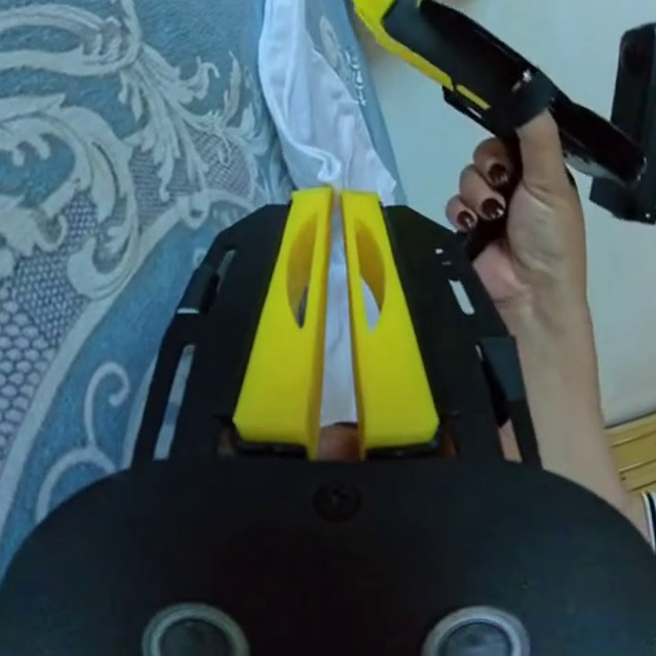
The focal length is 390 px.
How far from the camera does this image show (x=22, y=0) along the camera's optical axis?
0.154ft

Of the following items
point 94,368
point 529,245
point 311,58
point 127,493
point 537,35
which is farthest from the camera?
point 537,35

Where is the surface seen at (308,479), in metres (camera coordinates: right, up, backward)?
(-0.003, -0.024, -0.059)

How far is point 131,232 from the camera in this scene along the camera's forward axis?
0.295ft

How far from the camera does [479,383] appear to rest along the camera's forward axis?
7.4cm

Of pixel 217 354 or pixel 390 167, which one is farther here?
pixel 390 167

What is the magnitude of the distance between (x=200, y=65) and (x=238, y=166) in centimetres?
4.4

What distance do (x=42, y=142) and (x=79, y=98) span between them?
1.7cm

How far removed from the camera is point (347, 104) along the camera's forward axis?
13.24 inches

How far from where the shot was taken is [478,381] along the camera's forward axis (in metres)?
0.074

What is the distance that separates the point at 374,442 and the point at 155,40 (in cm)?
12.8

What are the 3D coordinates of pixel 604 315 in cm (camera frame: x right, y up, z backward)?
(83.2, -1.5, -102.0)

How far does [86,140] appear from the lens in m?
0.073

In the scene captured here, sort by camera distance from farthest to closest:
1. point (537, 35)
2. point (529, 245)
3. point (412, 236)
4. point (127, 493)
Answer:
1. point (537, 35)
2. point (529, 245)
3. point (412, 236)
4. point (127, 493)

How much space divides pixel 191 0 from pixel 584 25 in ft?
2.615

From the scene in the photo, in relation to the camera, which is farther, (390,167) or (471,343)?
(390,167)

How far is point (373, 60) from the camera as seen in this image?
0.595m

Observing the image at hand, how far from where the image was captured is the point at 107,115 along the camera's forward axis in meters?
0.079

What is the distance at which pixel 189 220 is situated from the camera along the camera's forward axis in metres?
0.114

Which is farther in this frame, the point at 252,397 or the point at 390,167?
the point at 390,167

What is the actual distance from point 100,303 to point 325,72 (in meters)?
0.306

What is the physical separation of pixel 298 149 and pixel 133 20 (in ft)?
0.368

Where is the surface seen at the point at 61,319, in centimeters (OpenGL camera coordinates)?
(-5.4, -0.2, -7.0)
